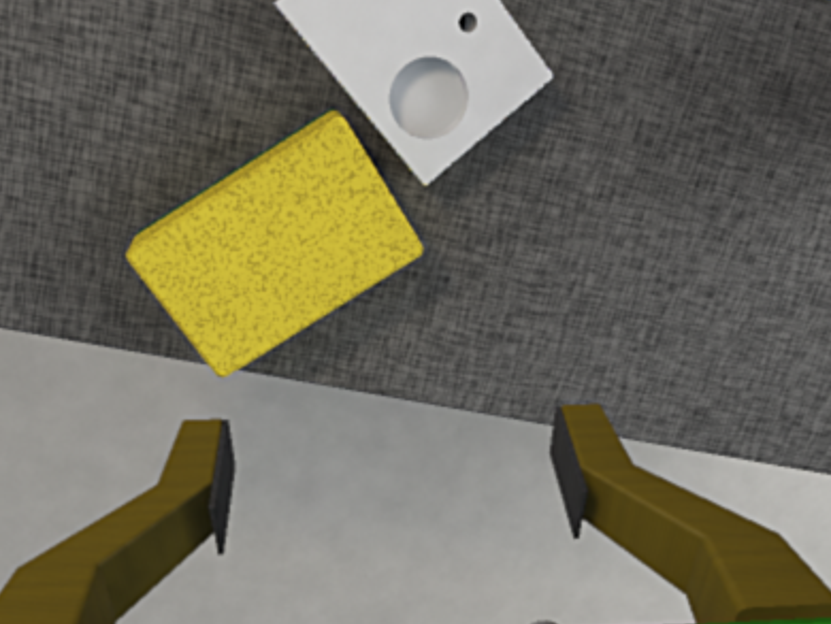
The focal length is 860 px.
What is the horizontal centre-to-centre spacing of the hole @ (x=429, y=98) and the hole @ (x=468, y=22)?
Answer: 3 centimeters.
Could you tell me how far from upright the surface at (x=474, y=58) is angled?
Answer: 90°.
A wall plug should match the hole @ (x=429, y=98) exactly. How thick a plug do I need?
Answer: 3 centimeters.
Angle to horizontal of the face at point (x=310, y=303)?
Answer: 1°.
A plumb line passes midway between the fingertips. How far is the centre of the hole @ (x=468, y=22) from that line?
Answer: 9 centimeters.
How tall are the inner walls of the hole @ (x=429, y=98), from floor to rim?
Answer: 1 centimeter.
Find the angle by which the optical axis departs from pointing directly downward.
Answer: 22°.
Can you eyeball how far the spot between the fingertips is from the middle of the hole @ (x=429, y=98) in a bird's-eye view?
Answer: 6 centimeters.
